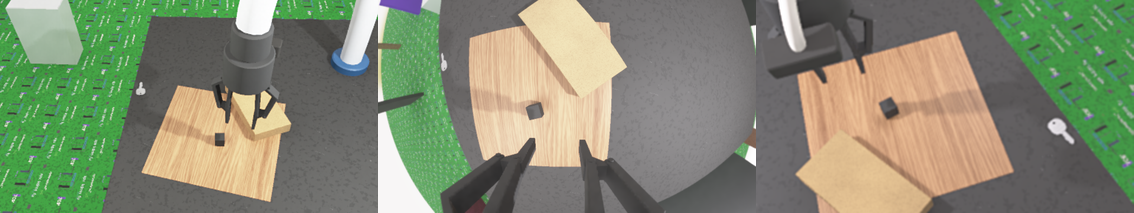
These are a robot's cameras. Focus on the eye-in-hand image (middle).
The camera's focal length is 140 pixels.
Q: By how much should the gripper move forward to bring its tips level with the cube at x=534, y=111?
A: 3.0 in
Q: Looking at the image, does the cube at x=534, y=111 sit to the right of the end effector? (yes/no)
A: no
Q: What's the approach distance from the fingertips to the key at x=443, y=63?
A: 3.8 in
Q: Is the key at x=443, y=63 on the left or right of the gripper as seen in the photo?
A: left
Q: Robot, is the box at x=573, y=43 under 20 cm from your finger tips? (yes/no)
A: yes
